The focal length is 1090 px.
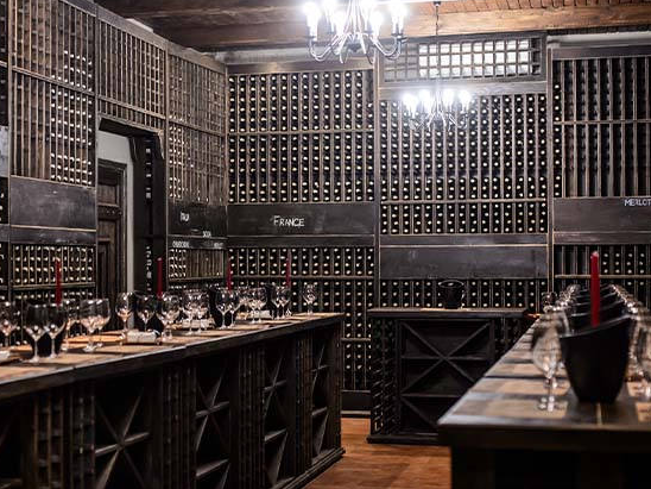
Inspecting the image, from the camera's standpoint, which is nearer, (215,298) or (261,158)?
(215,298)

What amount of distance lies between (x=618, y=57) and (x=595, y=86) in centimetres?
33

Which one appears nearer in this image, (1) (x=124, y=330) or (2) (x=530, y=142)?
(1) (x=124, y=330)

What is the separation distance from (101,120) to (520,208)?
421 centimetres

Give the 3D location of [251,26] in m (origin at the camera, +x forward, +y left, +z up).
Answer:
(10.07, 0.69, 2.02)

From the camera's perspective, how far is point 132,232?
10167 mm

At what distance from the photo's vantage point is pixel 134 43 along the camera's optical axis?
9086 millimetres

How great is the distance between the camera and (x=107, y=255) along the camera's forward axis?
9.92m

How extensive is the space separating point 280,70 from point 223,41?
1.04m

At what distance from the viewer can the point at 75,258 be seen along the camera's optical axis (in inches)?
309

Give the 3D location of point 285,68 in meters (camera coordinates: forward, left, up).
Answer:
(11.10, 0.41, 1.79)

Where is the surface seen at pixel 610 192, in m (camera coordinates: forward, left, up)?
(10.40, -2.64, 0.49)

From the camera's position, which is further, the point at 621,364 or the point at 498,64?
the point at 498,64

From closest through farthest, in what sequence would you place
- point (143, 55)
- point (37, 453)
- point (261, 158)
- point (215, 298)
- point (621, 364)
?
point (621, 364)
point (37, 453)
point (215, 298)
point (143, 55)
point (261, 158)

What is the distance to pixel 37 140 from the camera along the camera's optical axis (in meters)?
7.34

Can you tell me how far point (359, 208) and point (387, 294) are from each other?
0.89 meters

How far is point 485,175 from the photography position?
35.0 ft

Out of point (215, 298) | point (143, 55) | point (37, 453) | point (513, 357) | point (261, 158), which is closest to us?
point (37, 453)

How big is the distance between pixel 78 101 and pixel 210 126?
290cm

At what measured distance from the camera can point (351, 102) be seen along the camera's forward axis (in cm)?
1097

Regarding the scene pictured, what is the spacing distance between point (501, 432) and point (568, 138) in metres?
8.07

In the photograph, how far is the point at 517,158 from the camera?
34.7ft

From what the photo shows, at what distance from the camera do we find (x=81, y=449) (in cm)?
400
